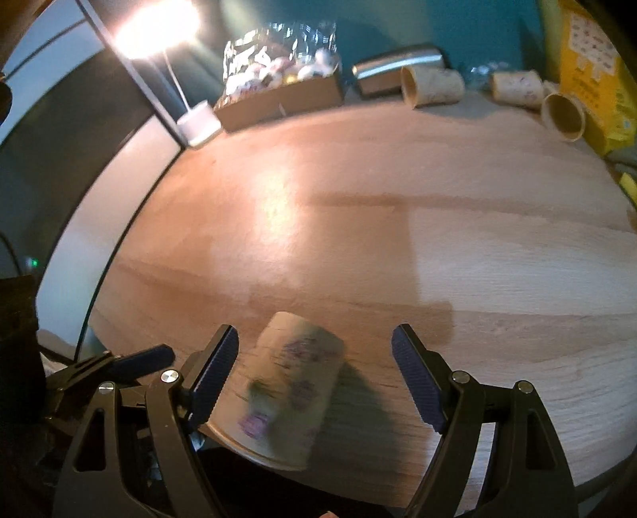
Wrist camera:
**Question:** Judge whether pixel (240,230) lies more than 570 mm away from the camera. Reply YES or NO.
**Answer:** NO

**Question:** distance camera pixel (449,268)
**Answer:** 17.3 cm

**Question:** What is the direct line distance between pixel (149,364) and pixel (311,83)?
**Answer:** 42.1 cm

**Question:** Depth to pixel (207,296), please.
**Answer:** 23.9 cm

